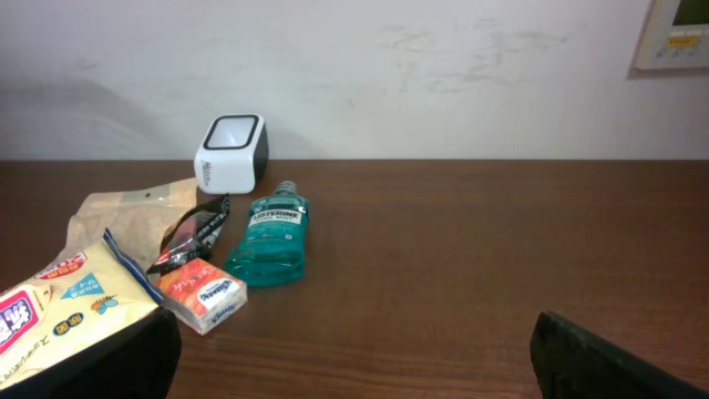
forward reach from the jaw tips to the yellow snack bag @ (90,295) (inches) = 6
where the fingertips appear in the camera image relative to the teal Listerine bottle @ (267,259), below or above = below
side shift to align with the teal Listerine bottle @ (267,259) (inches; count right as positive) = -3
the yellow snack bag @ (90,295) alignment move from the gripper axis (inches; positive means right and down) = (-8, 5)
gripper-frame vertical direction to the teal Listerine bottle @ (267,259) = down
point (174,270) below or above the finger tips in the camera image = above
